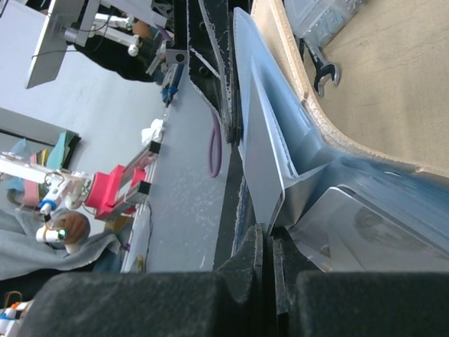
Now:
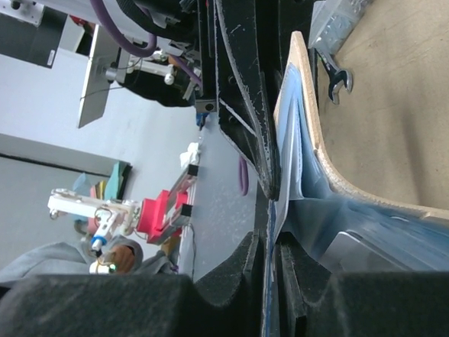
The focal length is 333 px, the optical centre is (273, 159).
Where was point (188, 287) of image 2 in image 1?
on the gripper
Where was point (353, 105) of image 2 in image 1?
[339, 99]
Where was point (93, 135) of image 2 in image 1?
[41, 99]
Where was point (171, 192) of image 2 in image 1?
[127, 168]
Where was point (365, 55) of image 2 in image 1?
[355, 52]
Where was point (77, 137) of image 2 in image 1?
[23, 98]
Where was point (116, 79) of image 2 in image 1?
[75, 42]
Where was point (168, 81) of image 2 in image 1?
[132, 52]
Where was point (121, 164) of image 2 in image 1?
[69, 134]
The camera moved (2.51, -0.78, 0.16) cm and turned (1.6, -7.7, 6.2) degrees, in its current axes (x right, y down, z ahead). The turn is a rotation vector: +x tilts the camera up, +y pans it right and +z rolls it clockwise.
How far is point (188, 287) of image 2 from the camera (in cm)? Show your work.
Same point in image 1: it moves with the camera, so can't triangulate
Depth ≈ 3.4 cm
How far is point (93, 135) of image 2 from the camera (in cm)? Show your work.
Same point in image 1: (41, 99)
Lens distortion: small
Without the rotation = (41, 99) rotated by (-1.6, 7.7, -6.2) degrees = (99, 134)
Parallax in x = 99 − 93 = 6 px, too small to triangulate
Depth ≈ 282.4 cm
